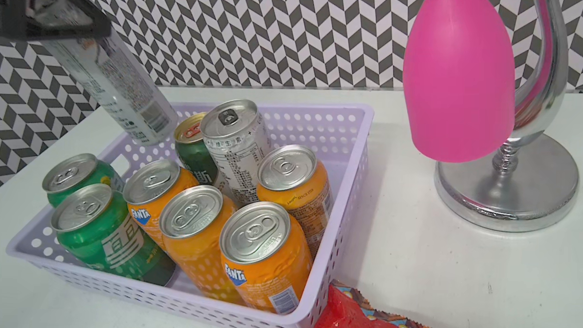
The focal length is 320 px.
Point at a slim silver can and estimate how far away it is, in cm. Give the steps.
Location: (237, 144)
Endpoints: (214, 163), (269, 140)
Size in pixels = √((269 − 214)² + (163 − 140)²) = 60 px
Physical size ≈ 5.5 cm
Depth = focal length × physical size ÷ size in pixels = 320 × 5.5 ÷ 60 = 29.3 cm
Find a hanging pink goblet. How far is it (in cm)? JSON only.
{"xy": [457, 83], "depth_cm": 21.6}
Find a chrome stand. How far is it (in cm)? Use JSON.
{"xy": [507, 188], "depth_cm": 33.7}
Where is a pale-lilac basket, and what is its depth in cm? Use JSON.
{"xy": [153, 293], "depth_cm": 27.1}
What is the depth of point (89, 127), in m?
0.64
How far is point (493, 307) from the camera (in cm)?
28.5
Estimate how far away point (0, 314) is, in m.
0.37
